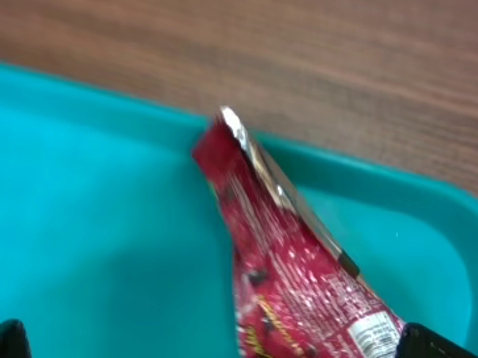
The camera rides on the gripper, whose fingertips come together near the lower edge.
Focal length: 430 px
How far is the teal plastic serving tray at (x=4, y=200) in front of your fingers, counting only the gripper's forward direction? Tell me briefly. It's 8.8 cm.
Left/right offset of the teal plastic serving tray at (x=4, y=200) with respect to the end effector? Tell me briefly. 8.6 cm to the left or so.
